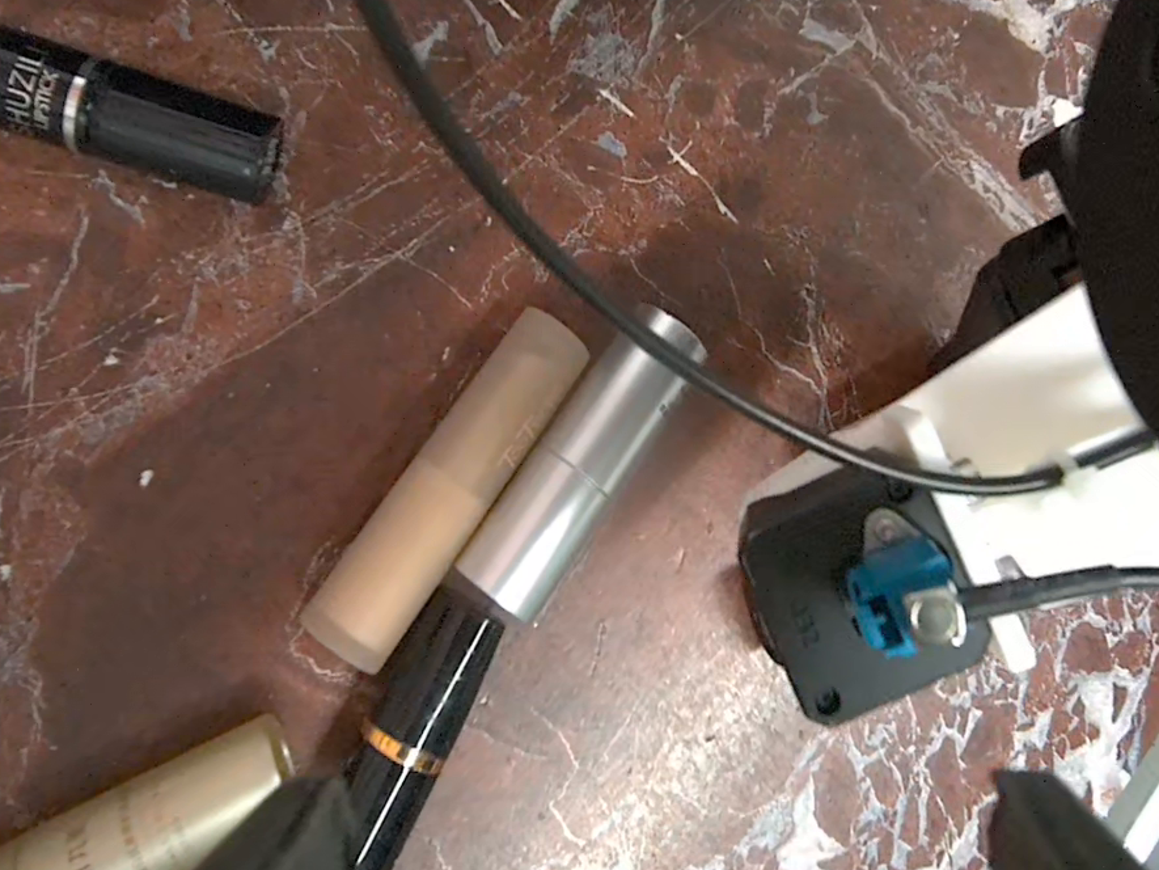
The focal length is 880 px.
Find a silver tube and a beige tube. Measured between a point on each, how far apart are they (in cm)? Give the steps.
Silver tube: at (536, 531), depth ≈ 19.9 cm
Beige tube: at (414, 536), depth ≈ 19.4 cm
Offset in the image plane ≈ 2.6 cm
Depth offset = 19.9 − 19.4 = 0.5 cm
Total distance = √(offset in the image plane² + depth offset²) = √(2.6² + 0.5²) = 2.6 cm
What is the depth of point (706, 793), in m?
0.223
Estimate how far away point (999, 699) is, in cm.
25.2
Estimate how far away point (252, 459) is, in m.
0.203
